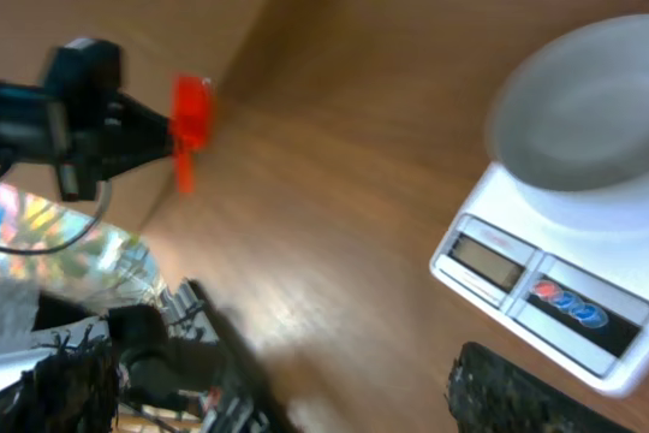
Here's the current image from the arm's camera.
Relative to my gripper, is the white scale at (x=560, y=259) on the left or the right?
Answer: Right
What forward distance along the approach axis separates the fingertips from the white scale?
Answer: 16.6cm
